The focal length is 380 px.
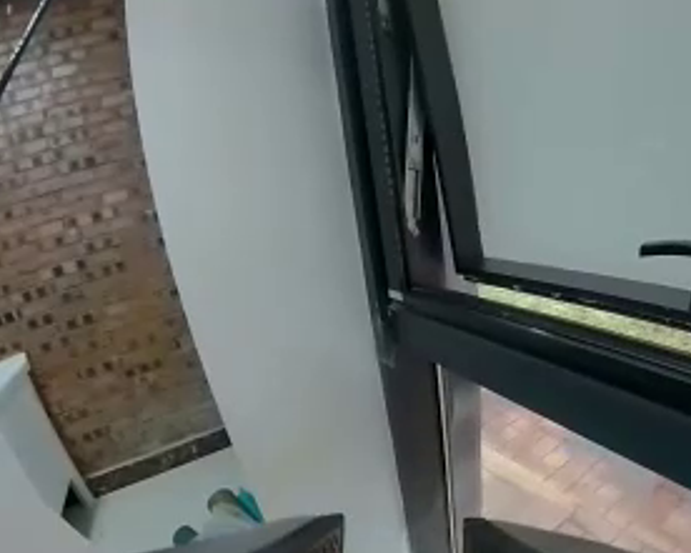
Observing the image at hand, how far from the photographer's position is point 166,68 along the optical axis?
42.1 centimetres

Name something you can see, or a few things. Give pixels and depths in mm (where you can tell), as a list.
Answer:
- brick wall (28, 231)
- white wall (239, 211): 480 mm

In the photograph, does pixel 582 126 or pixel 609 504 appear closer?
pixel 582 126

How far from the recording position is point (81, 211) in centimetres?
139.7

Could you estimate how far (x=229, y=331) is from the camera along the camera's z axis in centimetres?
49.5

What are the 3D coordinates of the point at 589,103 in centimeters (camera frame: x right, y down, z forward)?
(23.4, -18.2, 32.0)

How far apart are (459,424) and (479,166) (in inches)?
18.07

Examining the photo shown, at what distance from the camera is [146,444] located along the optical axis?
155.6 centimetres

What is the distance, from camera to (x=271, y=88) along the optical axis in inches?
18.53

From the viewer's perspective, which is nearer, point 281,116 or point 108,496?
point 281,116

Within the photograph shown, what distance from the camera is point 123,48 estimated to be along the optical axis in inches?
55.05

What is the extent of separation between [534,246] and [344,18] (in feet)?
1.246

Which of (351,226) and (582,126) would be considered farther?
(351,226)

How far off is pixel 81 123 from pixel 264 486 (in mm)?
1561

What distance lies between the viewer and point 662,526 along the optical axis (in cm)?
79.6

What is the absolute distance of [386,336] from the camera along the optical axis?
1.811 feet

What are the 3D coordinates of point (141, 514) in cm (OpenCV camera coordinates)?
(-89.5, 95.4, 133.3)

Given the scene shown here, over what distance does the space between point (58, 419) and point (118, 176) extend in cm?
103.8
